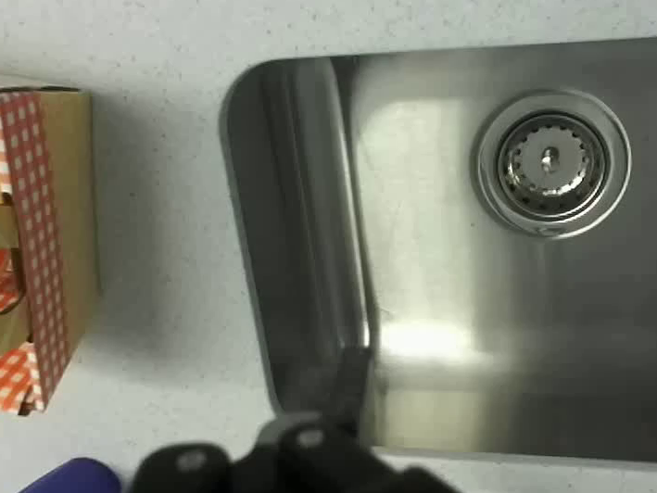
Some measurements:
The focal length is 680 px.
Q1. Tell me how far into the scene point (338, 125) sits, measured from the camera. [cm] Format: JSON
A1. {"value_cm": 53.9}

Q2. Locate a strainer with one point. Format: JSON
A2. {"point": [550, 163]}

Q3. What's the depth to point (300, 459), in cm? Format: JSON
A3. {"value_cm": 11.0}

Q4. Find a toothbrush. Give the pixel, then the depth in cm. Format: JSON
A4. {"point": null, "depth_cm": null}

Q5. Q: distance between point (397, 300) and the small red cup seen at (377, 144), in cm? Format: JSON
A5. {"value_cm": null}

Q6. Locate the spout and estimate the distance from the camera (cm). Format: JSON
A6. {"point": null, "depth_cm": null}

